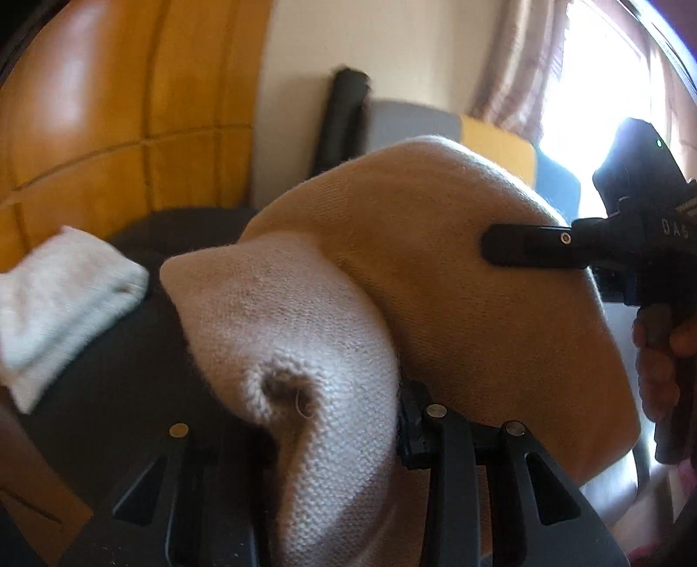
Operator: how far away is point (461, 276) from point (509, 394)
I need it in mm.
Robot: 52 mm
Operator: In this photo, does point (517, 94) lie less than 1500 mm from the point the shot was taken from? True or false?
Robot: True
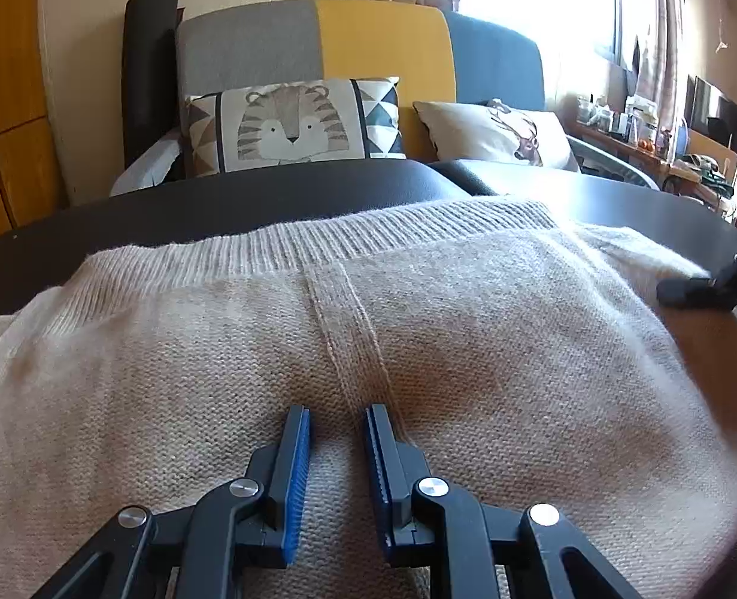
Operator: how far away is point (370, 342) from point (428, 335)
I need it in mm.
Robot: 21 mm
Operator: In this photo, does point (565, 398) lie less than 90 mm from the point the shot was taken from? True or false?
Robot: False
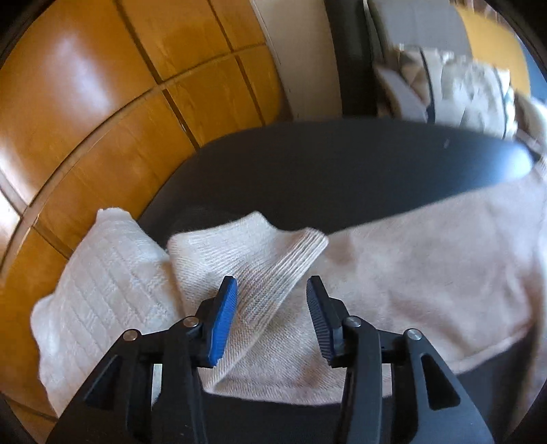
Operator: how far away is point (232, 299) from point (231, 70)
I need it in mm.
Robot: 736 mm
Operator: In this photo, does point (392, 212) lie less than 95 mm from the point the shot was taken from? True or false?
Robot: False
